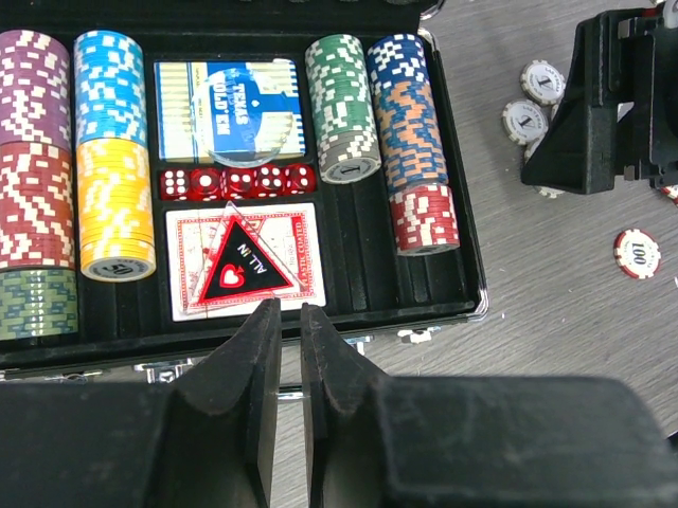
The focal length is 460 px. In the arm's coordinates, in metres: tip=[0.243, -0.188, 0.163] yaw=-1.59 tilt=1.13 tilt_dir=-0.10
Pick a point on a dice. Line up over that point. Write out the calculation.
Dice: pixel (298, 171)
Going straight down, the gripper lands at: (247, 341)
Error right in the image ≈ 0.026 m
Error up in the image ≈ 0.105 m
Image right, in the arm's axes = (cos(yaw), sin(yaw)) = (cos(-1.59), sin(-1.59)) = (-0.019, -1.000)
Image up, in the arm's axes = (-sin(yaw), cos(yaw)) = (1.000, -0.019)
Move = error right * image right + error up * image up = 0.026 * (-0.019, -1.000) + 0.105 * (1.000, -0.019) = (0.105, -0.028) m
Target = tip + move = (0.243, -0.188) + (0.105, -0.028) = (0.348, -0.216) m
Length of the move = sqrt(0.105^2 + (-0.028)^2) = 0.109 m
Lined up before the move (within 0.02 m)? 0.109 >= 0.02, so no
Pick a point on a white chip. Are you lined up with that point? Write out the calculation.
White chip: pixel (638, 254)
Going straight down, the gripper lands at: (247, 341)
Error right in the image ≈ 0.303 m
Error up in the image ≈ 0.070 m
Image right, in the arm's axes = (cos(yaw), sin(yaw)) = (cos(-1.59), sin(-1.59)) = (-0.019, -1.000)
Image up, in the arm's axes = (-sin(yaw), cos(yaw)) = (1.000, -0.019)
Move = error right * image right + error up * image up = 0.303 * (-0.019, -1.000) + 0.070 * (1.000, -0.019) = (0.064, -0.304) m
Target = tip + move = (0.243, -0.188) + (0.064, -0.304) = (0.307, -0.492) m
Length of the move = sqrt(0.064^2 + (-0.304)^2) = 0.311 m
Lined up (within 0.02 m)? 0.311 >= 0.02, so no
